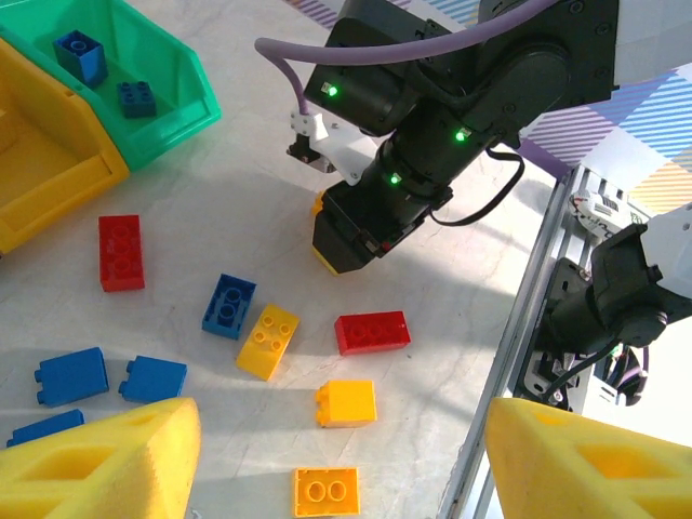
How far forward of the tool tip is the yellow bin at (61, 159), along the tool axis? A rough figure will do. Don't use digits.
Answer: three hundred thirty-three millimetres
Which way must you shift to be aligned with the blue lego at (70, 377): left or right?
Answer: left
how far away is the yellow lego at (261, 356) from the camera in this shot
A rough figure will do. Don't use digits.
Answer: three hundred forty-nine millimetres
how far forward must the claw go to be level with the blue lego at (70, 377)
A rough figure will do. Don't use digits.
Answer: one hundred sixty-seven millimetres
Lateral offset, tool tip to the yellow bin at (61, 159)? A rough figure will do. Don't use digits.
Answer: left: two hundred sixty-four millimetres
